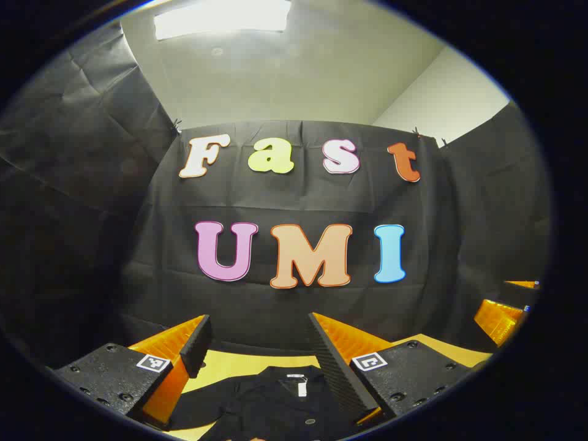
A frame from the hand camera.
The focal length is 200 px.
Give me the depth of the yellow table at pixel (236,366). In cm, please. About 45.1 cm.
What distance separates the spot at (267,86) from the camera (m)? About 1.672 m.
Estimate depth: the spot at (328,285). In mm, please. About 729 mm.
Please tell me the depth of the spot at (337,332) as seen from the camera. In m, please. About 0.111 m.
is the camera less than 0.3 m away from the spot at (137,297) No.
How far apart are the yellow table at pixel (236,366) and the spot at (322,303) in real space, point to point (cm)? About 42.8 cm.
